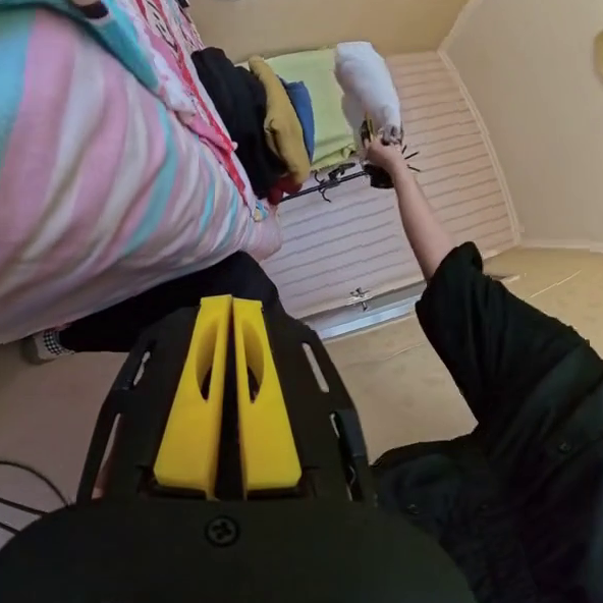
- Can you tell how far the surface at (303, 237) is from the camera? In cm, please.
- 307.2 cm from the camera.
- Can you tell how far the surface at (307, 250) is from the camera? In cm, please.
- 310.2 cm from the camera.
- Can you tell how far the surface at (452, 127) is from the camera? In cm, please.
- 290.2 cm from the camera.
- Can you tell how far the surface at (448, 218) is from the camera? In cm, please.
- 309.8 cm from the camera.
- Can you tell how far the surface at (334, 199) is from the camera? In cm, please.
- 299.6 cm from the camera.
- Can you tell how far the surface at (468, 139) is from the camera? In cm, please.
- 293.2 cm from the camera.
